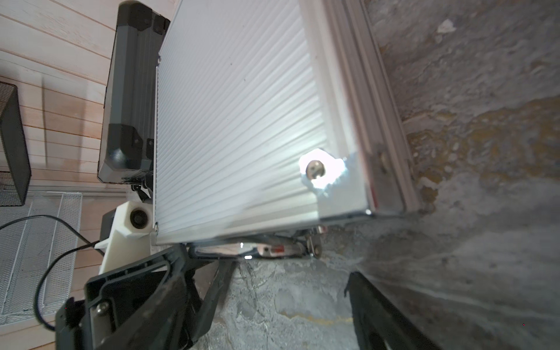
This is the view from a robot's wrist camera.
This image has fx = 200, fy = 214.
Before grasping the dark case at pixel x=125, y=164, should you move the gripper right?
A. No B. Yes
A.
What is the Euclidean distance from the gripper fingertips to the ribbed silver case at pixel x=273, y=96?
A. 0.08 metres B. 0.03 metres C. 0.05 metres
A.
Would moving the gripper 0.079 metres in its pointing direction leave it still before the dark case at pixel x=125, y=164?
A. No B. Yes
B.
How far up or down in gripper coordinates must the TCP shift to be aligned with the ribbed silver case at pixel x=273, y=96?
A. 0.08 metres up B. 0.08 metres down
A.
